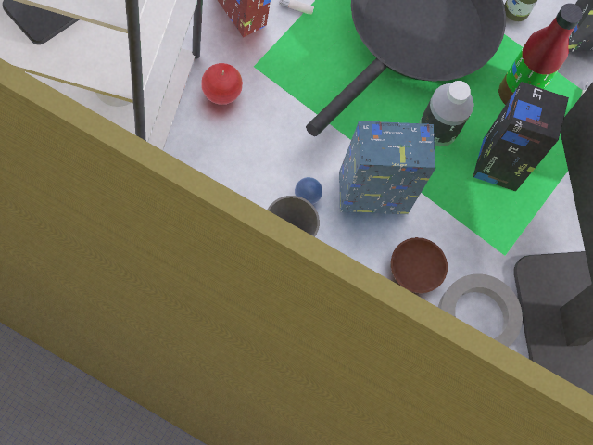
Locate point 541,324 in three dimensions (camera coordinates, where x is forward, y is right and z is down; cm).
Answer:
(146.2, 34.4, 14.4)

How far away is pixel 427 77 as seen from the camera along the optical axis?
5.198ft

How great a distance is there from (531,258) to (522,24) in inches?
15.44

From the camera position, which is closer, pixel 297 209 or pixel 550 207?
pixel 297 209

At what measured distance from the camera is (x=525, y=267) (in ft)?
4.885

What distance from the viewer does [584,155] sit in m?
1.422

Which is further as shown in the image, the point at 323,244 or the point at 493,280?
the point at 493,280

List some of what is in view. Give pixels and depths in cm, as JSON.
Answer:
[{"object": "ball", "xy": [309, 189], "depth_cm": 146.1}, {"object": "box", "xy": [386, 167], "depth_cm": 134.4}]

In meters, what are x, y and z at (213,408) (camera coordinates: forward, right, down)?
(1.674, -0.133, 0.299)

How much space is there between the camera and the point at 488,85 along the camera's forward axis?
5.236 ft

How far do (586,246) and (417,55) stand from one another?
0.396m

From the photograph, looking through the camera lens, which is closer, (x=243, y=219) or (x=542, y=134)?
(x=243, y=219)

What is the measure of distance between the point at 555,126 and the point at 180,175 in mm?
668

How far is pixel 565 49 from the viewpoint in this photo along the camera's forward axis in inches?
56.86

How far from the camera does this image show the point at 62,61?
1.180 metres

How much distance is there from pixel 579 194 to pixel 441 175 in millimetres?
203

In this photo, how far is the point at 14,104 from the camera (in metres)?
0.918

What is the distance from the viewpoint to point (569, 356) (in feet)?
4.758
